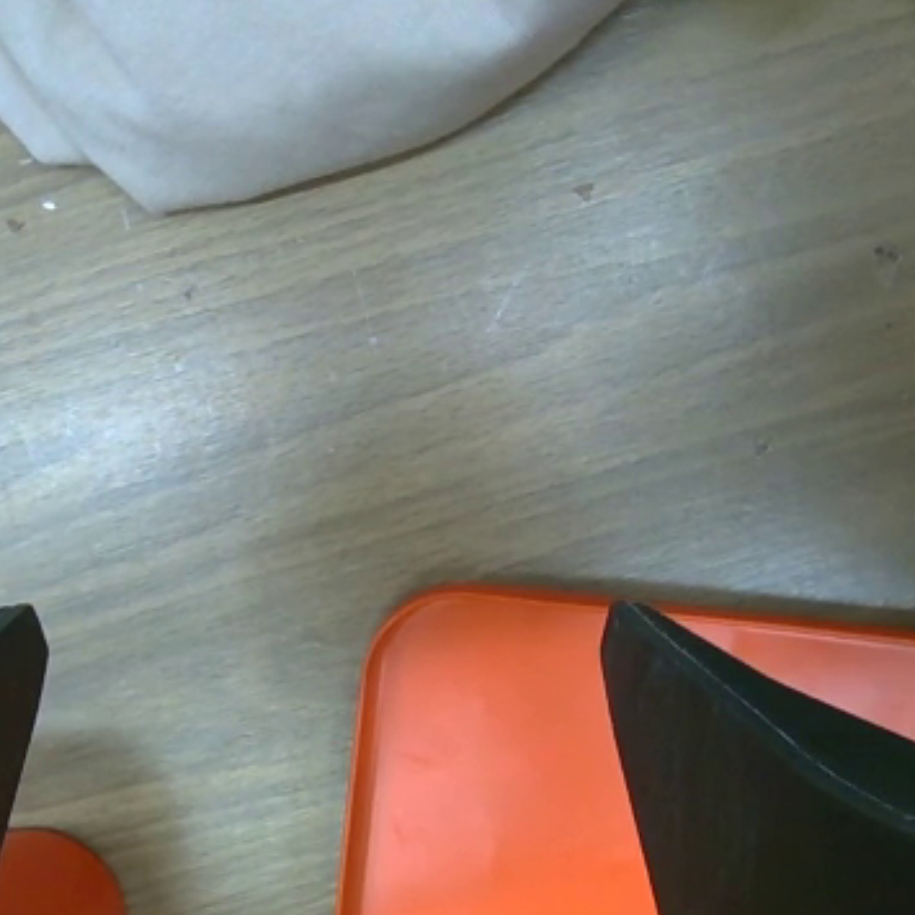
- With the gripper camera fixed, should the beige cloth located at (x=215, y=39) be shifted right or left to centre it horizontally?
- right
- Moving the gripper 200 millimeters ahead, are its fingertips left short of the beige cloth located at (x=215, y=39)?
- no
